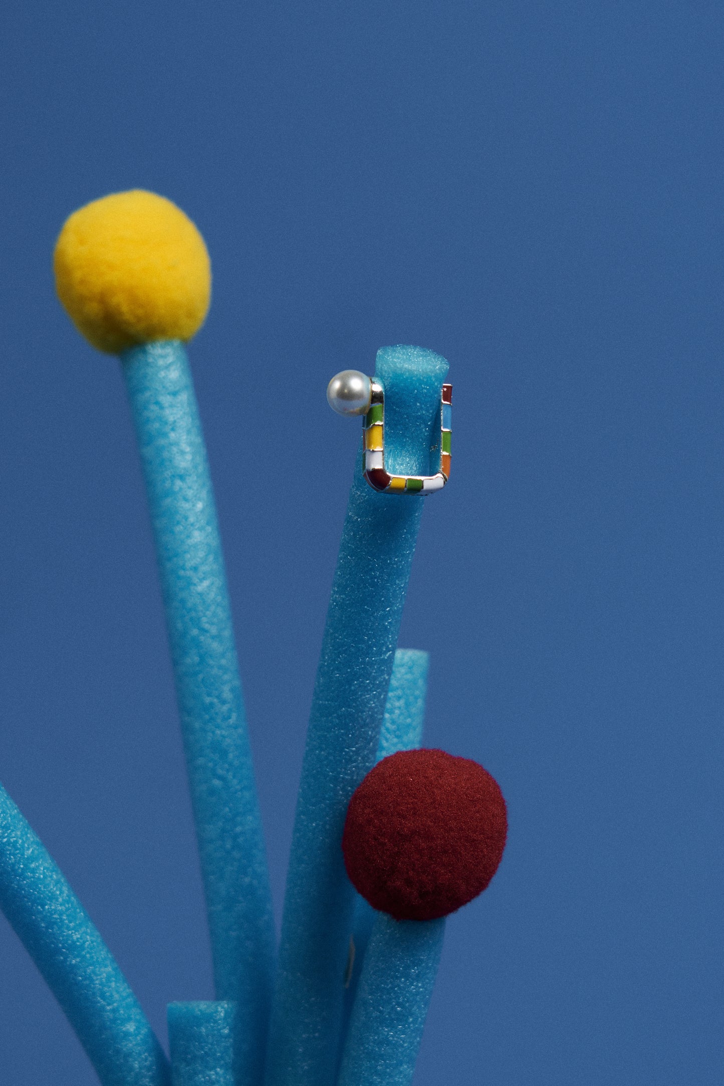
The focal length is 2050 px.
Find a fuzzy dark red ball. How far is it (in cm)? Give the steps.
Location: (425, 834)
Edges: (379, 908), (468, 758)
Span in the image = √((468 - 379)² + (908 - 758)²) = 174 px
Actual span ≈ 2.7 cm
Depth = focal length · actual span / span in the image = 2050 · 2.7 / 174 = 31.8 cm
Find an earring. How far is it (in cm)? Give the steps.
Location: (373, 410)
Edges: (335, 376), (441, 489)
Span in the image = √((441 - 335)² + (489 - 376)²) = 155 px
Actual span ≈ 2.3 cm
Depth = focal length · actual span / span in the image = 2050 · 2.3 / 155 = 30.4 cm
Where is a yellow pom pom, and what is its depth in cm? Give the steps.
Location: (132, 271)
Edges: (75, 213), (192, 335)
Span in the image = √((192 - 75)² + (335 - 213)²) = 169 px
Actual span ≈ 2.8 cm
Depth = focal length · actual span / span in the image = 2050 · 2.8 / 169 = 34.0 cm
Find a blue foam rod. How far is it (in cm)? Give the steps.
Location: (209, 684)
Edges: (160, 348), (257, 1081)
Span in the image = √((257 - 160)² + (1081 - 348)²) = 739 px
Actual span ≈ 12.5 cm
Depth = focal length · actual span / span in the image = 2050 · 12.5 / 739 = 34.7 cm
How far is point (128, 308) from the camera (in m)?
0.337
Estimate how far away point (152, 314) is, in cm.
33.9
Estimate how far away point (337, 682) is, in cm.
32.8
